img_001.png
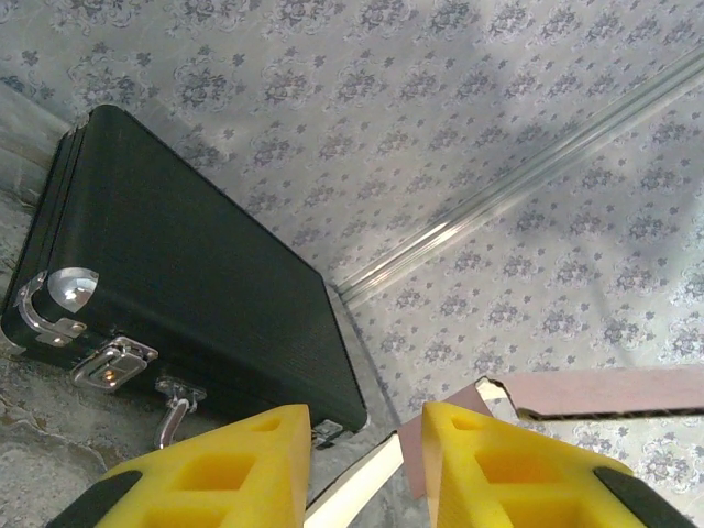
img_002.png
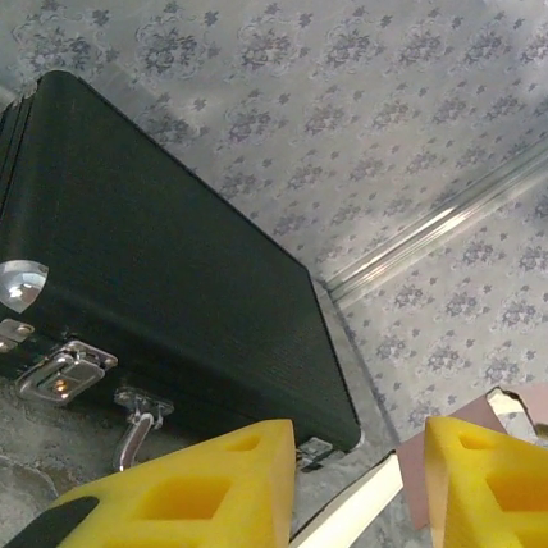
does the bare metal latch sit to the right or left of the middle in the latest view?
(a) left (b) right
a
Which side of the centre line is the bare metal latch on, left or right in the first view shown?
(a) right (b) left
b
